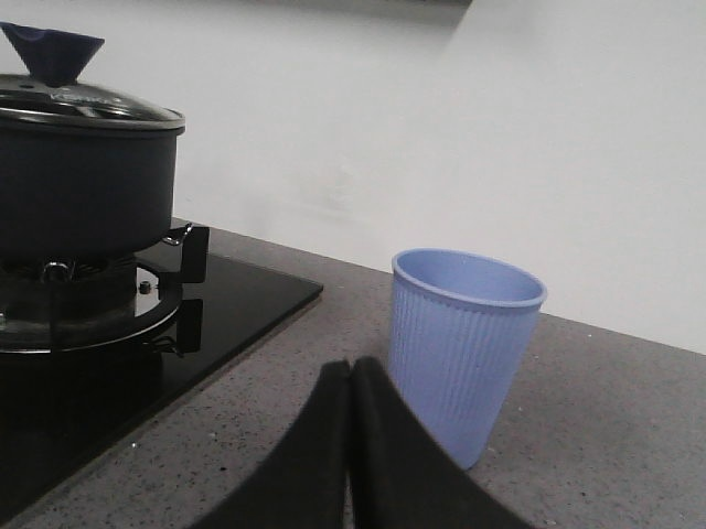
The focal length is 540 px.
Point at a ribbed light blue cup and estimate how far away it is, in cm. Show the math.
Location: (464, 308)
Endpoints: (392, 327), (512, 377)
Size in pixels = sqrt((512 - 392)^2 + (377 - 327)^2) = 130 px
True size ≈ 6.6 cm
Depth = focal length * true size / size in pixels = 540 * 6.6 / 130 = 27.4 cm
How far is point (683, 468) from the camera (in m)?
0.34
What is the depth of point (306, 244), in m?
0.64
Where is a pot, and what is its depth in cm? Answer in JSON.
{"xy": [89, 151], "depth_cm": 32.0}
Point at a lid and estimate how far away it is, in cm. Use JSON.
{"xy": [47, 96], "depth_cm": 33.2}
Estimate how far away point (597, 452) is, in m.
0.34
